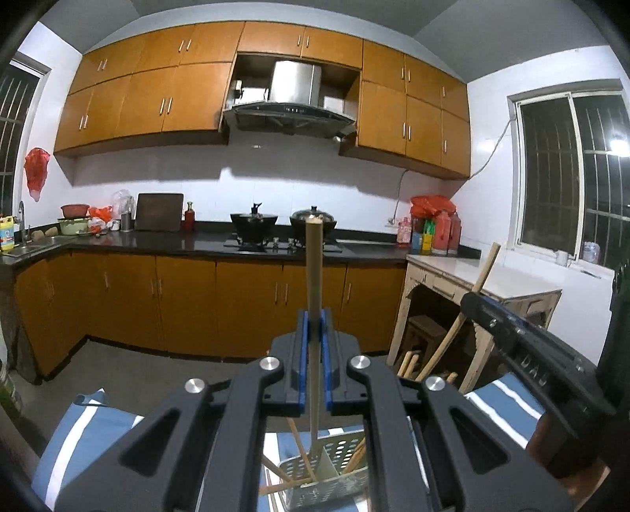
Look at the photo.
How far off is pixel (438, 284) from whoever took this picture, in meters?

1.13

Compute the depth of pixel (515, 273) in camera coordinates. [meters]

1.14

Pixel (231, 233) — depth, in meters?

1.69

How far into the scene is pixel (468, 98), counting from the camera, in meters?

1.55

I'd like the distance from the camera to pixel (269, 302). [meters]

1.36

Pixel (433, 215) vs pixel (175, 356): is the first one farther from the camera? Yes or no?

yes

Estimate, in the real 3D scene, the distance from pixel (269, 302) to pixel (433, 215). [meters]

1.47

